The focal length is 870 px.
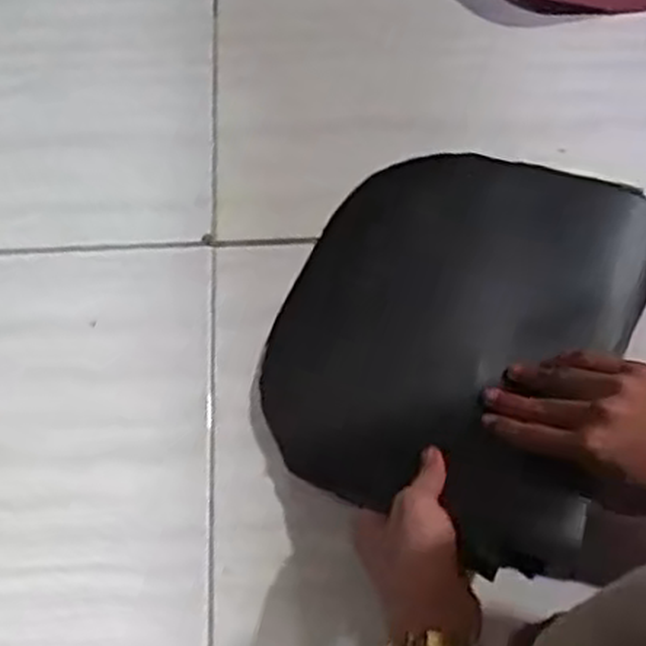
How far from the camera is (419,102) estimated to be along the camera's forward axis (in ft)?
2.313

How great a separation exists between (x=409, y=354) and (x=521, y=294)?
9.4 centimetres

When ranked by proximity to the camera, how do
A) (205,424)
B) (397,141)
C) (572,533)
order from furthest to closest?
(397,141) → (205,424) → (572,533)

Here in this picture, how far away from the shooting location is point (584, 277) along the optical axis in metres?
0.638

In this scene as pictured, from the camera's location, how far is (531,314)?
64.2cm

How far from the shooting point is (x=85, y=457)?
24.24 inches

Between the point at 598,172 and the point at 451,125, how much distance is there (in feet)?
0.394

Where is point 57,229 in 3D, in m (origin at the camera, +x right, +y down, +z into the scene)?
(-0.206, -0.074, 0.668)

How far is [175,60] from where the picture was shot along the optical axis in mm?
715

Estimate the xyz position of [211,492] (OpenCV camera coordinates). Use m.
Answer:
(-0.077, 0.116, 0.609)

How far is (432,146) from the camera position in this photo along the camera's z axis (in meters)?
0.686

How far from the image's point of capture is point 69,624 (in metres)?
0.583

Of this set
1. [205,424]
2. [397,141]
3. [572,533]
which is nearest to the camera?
[572,533]

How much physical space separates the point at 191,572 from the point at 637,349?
14.39 inches

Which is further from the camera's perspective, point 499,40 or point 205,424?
point 499,40

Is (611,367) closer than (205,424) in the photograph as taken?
Yes

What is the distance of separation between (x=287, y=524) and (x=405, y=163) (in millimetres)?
287

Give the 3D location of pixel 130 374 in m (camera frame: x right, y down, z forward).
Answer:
(-0.140, 0.036, 0.633)

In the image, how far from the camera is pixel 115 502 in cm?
60.9

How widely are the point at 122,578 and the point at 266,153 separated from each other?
1.094 feet

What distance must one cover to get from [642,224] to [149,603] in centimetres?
43.7

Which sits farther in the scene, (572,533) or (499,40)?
(499,40)

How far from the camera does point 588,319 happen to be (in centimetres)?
63.4
